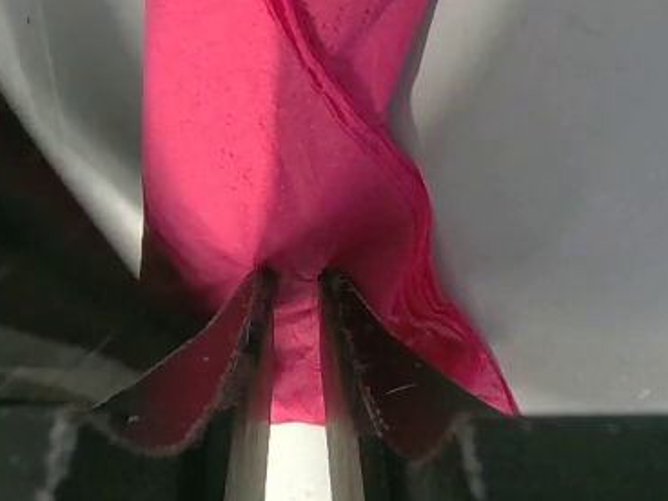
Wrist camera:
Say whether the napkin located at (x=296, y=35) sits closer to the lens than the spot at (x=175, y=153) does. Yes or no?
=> yes
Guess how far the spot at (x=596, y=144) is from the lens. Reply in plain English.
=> Looks like 10 centimetres.
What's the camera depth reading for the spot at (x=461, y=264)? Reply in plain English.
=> Approximately 13 centimetres.
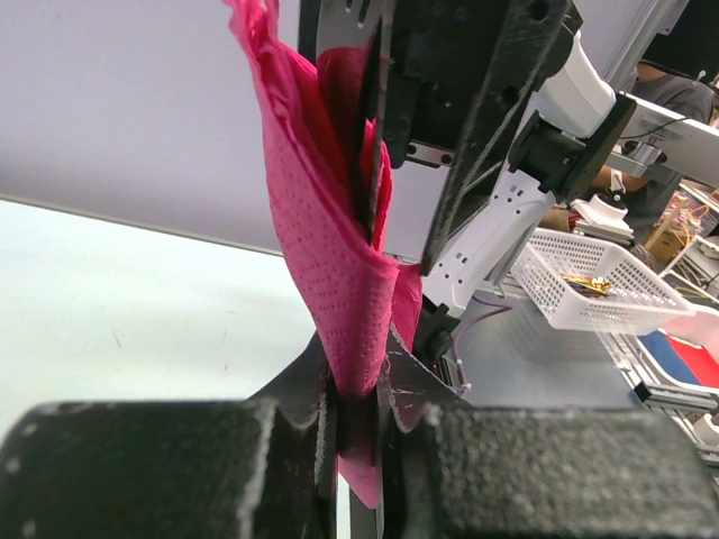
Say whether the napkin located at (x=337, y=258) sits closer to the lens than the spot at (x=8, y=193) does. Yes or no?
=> yes
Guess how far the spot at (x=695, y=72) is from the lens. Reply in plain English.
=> Looks like 80 centimetres.
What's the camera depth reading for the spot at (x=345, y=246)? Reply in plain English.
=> Approximately 9 centimetres.
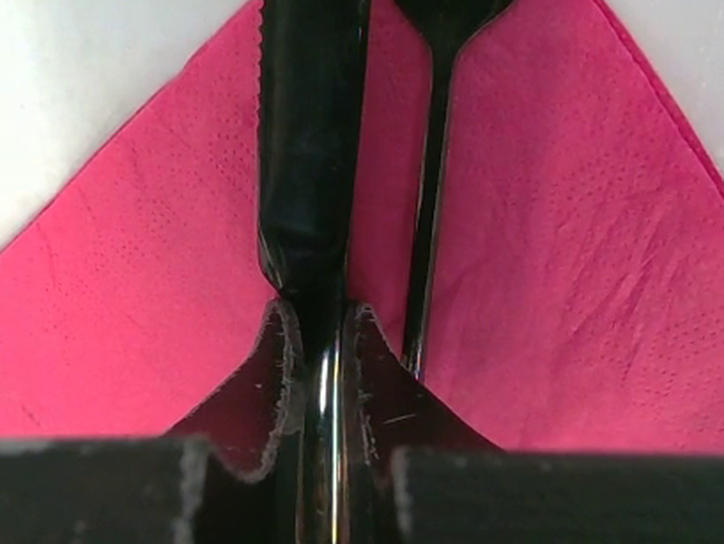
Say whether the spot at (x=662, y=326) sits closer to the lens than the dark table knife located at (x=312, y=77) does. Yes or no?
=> no
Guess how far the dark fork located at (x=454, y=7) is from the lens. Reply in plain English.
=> Looks like 12 centimetres.
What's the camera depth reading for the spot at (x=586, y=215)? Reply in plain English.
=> Approximately 13 centimetres.
